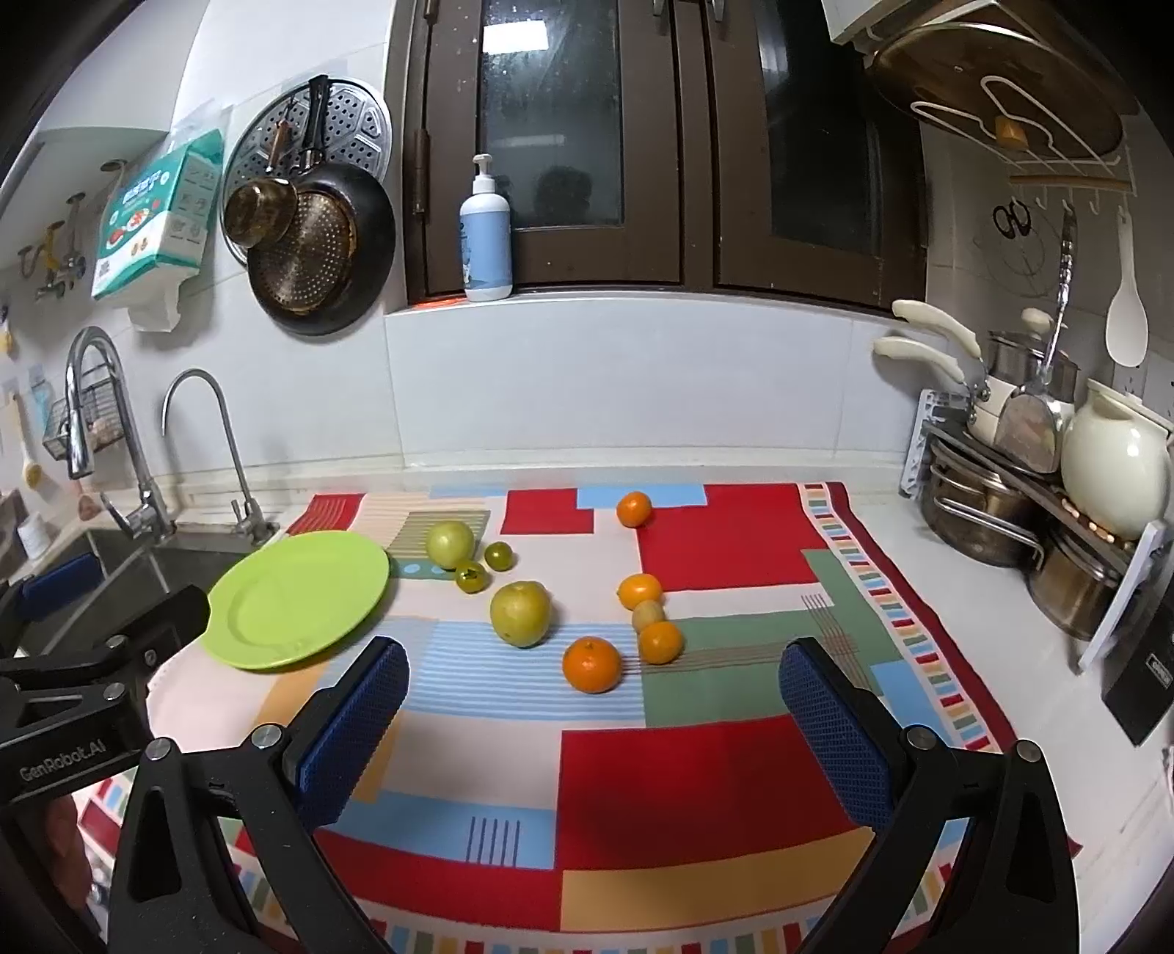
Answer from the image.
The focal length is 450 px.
Q1. If a person described the thin gooseneck tap at (x=250, y=521) as being to the left of the orange at (x=593, y=664) here, did they get it right?
A) yes
B) no
A1. A

Q2. To stretch a string straight from the camera to one object, which needs the longer string, the orange at (x=593, y=664) or the thin gooseneck tap at (x=250, y=521)?
A) the thin gooseneck tap
B) the orange
A2. A

Q3. If things can only be pushed rightward in the camera's view, which of the thin gooseneck tap at (x=250, y=521) or the orange at (x=593, y=664) should be pushed to widen the gap between them?
A) the thin gooseneck tap
B) the orange
A3. B

Q4. Pushing it away from the image centre, which direction does the lime-green plate at (x=303, y=591) go: right or left?
A) right
B) left
A4. B

Q5. The lime-green plate at (x=303, y=591) gets reached by a sideways scan starting at the image centre if the scan goes which way, left or right?
A) right
B) left
A5. B

